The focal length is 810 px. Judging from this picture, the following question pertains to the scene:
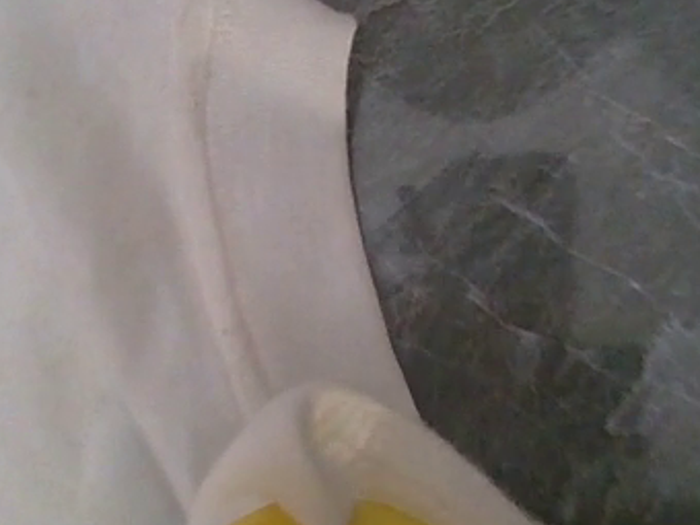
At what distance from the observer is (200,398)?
13.6 centimetres

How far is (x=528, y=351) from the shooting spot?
0.418 ft

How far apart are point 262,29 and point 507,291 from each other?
58 mm

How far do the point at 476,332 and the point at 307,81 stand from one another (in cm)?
4.9

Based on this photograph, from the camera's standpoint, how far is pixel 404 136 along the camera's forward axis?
0.13 m

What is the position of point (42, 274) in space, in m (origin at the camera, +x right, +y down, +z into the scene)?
(-0.054, 0.002, 0.140)

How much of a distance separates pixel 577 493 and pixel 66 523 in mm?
87

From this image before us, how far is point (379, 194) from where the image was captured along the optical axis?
0.425 feet

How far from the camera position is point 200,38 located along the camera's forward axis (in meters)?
0.13

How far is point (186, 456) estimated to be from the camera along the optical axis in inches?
5.35

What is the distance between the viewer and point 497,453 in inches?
5.08

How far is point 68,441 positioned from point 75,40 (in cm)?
7.0

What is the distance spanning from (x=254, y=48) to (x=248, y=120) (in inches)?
0.47

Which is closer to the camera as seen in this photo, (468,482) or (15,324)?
(468,482)

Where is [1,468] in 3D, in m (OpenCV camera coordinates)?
(-0.062, 0.037, 0.143)

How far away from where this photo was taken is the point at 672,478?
0.12 meters

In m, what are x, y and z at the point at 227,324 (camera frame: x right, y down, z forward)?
(-0.020, 0.010, 0.133)

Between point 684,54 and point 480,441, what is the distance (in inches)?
2.66

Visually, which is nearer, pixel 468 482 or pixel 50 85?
pixel 468 482

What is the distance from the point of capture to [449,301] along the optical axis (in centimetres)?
12.9
